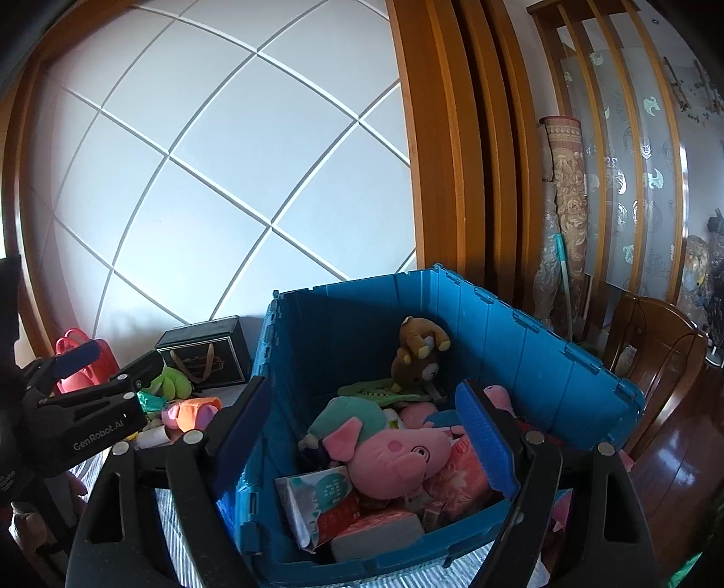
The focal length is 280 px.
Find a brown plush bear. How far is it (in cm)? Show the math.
Position in the image: (421, 335)
Endpoints: (400, 340), (449, 339)
Span in the image = sqrt((449 - 400)^2 + (340 - 339)^2) = 49 px
True span ≈ 10.8 cm
Distance = focal length * true span / span in the image = 280 * 10.8 / 49 = 61.7 cm
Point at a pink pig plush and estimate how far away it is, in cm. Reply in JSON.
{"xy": [390, 466], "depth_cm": 26.2}
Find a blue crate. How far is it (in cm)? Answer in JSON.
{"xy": [325, 338], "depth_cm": 67.0}
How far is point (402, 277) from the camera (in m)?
0.671
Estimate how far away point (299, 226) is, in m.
0.800
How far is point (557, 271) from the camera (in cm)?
91.1
